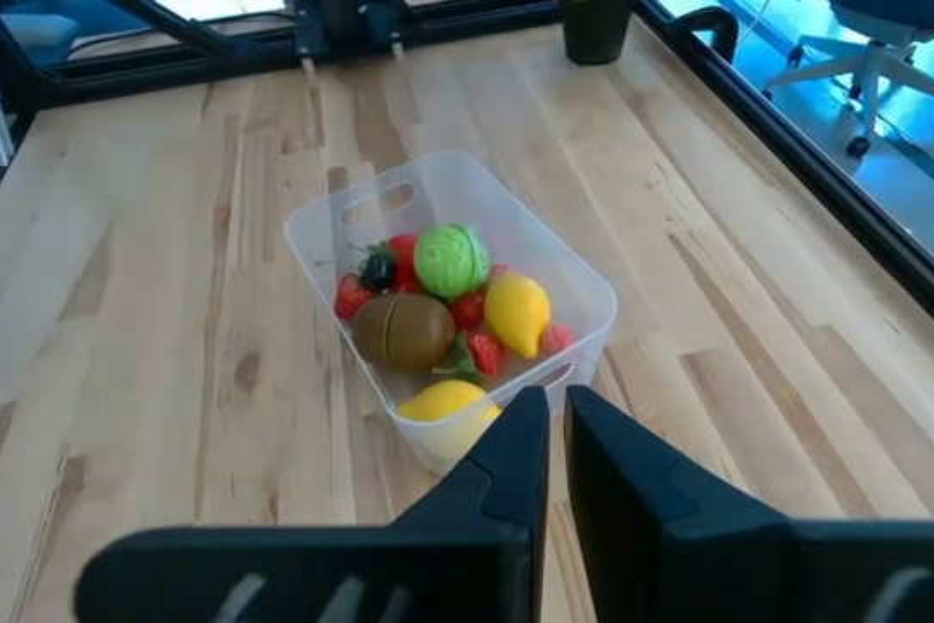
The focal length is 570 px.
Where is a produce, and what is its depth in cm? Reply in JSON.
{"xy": [436, 312], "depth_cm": 35.9}
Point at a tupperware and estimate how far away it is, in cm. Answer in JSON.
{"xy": [360, 194], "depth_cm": 38.6}
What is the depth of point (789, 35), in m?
2.318
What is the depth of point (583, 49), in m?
0.634
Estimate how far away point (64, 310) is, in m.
0.437
